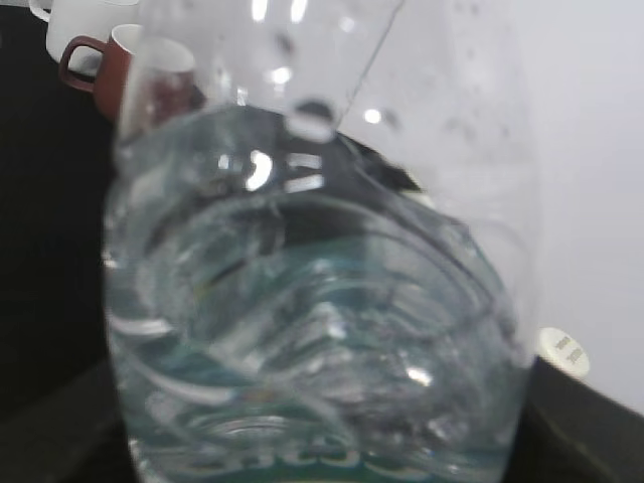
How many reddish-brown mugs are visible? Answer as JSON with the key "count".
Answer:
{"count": 1}
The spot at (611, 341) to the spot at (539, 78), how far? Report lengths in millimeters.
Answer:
Around 210 mm.
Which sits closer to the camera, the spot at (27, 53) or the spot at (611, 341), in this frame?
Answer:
The spot at (611, 341).
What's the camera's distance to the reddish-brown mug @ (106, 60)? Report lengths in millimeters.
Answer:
Around 432 mm.
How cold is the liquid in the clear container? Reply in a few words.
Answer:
Can't tell from the photo.
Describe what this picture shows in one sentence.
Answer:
A blurry, clear container holding some clear liquid fills most of the view, with mugs on a dark surface at the upper left and a pale wall behind.
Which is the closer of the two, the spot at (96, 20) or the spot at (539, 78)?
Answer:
The spot at (539, 78).
